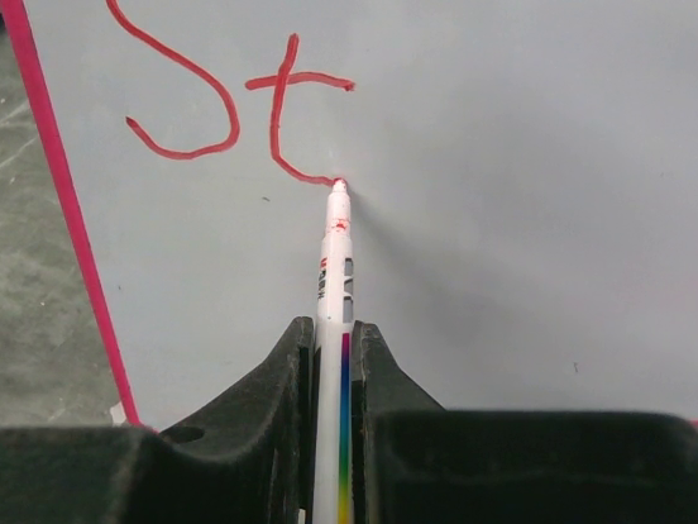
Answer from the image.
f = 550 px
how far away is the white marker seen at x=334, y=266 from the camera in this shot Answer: 15.5 centimetres.
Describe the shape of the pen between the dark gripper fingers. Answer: Long, thin cylinder
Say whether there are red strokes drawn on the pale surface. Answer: Yes, there are red strokes drawn on it.
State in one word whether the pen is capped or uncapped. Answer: Uncapped
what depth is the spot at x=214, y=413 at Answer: 8.9 centimetres.
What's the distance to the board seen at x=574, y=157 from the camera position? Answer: 19.7 centimetres.
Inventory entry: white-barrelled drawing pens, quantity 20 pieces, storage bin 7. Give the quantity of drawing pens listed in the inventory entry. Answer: 20 pieces
